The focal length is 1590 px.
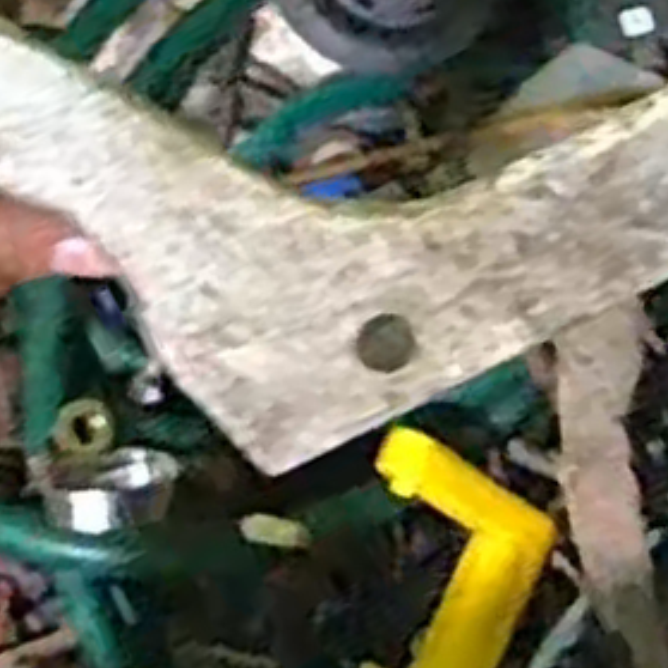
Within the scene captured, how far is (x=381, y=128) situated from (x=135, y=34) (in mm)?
119

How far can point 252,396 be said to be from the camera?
28.1cm

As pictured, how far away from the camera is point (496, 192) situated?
27.9 centimetres

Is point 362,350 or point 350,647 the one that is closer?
point 362,350

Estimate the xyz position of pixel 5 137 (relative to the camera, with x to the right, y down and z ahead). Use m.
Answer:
(-0.052, -0.032, 0.255)

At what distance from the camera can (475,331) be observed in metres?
0.287

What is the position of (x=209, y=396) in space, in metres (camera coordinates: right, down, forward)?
(-0.022, 0.011, 0.279)

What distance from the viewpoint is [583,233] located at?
11.15 inches

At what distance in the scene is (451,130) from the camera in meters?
0.628

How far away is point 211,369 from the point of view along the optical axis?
0.278 metres

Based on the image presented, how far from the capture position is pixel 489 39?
0.630 metres

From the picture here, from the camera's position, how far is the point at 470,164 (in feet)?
2.056

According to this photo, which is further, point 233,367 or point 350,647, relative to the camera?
point 350,647

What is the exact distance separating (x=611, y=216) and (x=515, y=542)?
0.977 ft

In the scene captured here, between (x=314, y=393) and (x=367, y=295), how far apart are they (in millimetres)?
20

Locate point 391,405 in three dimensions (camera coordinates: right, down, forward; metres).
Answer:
(0.010, 0.013, 0.285)

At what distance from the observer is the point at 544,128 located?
2.017ft

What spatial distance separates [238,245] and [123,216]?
2.0cm

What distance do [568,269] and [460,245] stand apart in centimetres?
2.1

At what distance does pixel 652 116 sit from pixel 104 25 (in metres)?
0.441

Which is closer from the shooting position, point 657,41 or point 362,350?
point 362,350
